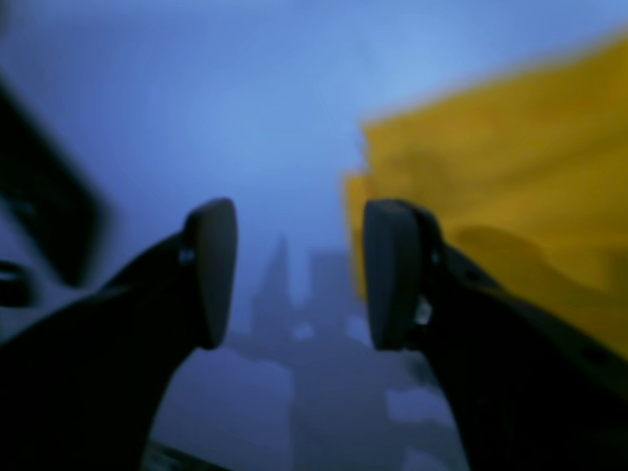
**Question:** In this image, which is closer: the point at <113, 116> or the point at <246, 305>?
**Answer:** The point at <246, 305>.

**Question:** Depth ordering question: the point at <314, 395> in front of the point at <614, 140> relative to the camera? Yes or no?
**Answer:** No.

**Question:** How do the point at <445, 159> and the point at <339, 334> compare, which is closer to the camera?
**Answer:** The point at <445, 159>.

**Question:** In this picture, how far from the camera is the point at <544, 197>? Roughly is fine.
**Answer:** Roughly 172 millimetres.

